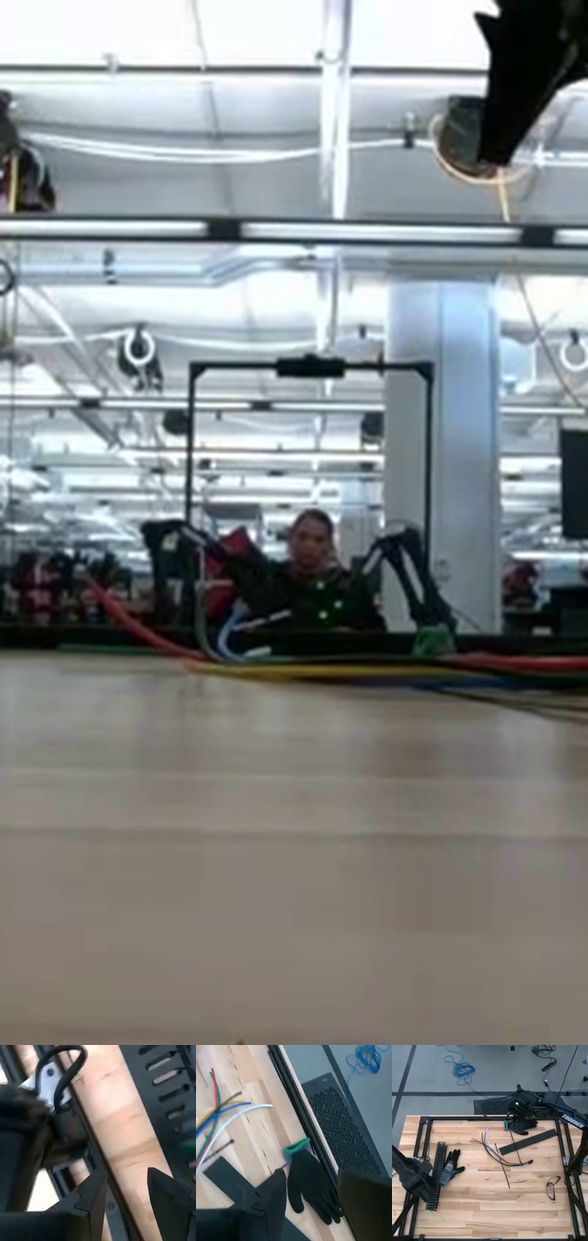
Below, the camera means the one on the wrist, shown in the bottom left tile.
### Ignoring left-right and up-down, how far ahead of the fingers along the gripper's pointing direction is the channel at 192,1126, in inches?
2.4

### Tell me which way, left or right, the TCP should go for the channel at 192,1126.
right

